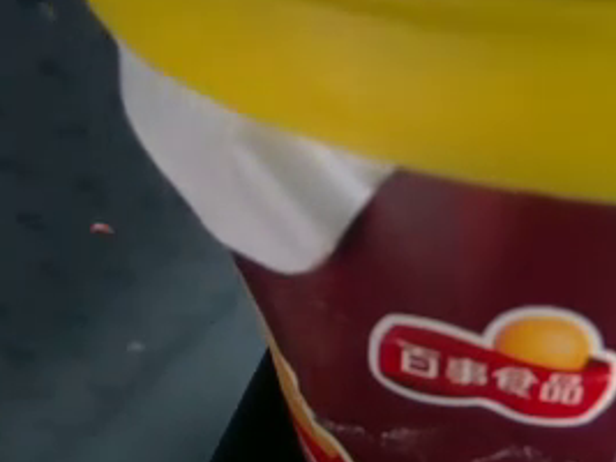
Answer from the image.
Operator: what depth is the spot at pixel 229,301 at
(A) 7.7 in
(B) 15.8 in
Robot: B
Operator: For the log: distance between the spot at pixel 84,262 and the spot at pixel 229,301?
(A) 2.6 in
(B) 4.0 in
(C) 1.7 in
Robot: B
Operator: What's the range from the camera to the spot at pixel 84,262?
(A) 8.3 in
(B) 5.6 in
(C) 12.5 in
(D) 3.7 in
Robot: C
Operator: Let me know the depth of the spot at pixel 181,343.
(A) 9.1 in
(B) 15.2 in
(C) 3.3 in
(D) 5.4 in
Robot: B
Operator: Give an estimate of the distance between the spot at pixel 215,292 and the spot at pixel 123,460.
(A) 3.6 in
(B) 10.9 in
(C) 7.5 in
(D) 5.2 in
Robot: A
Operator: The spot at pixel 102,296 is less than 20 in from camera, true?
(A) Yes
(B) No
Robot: A
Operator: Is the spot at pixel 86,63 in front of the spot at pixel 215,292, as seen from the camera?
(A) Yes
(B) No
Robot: A
